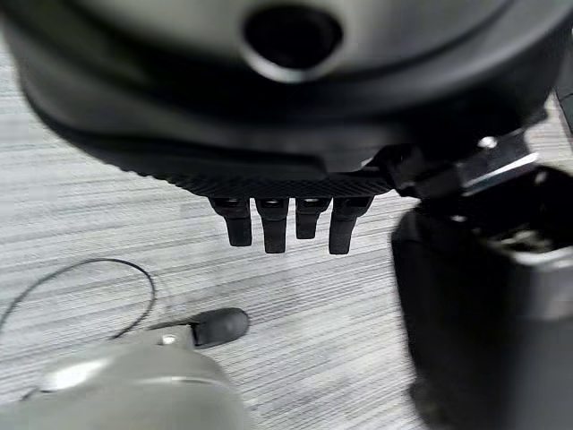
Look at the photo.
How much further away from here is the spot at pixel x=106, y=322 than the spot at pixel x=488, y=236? roughly 44.8 centimetres
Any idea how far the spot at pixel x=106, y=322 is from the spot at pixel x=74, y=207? roughly 23.4 centimetres
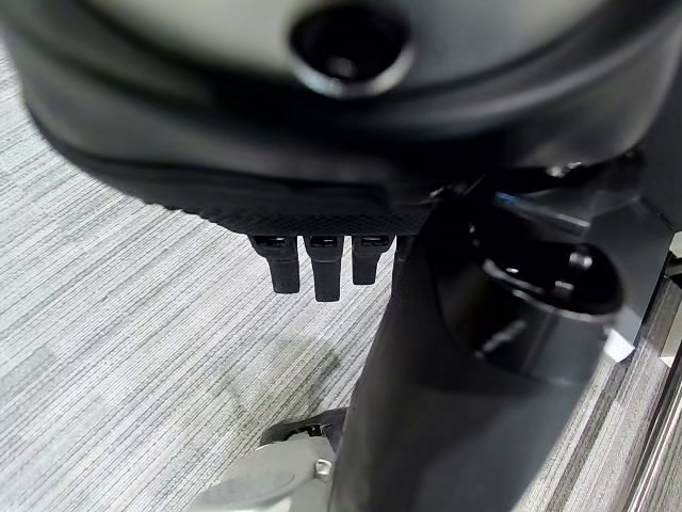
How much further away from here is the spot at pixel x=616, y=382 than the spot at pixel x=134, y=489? roughly 22.7 centimetres
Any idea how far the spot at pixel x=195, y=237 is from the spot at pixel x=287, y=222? roughly 58.6 centimetres
